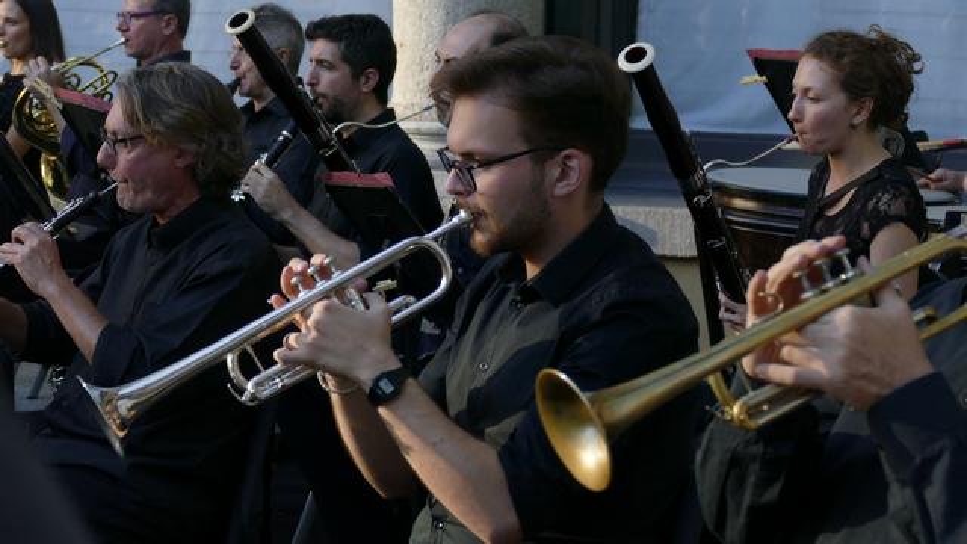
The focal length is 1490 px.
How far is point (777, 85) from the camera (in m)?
4.195
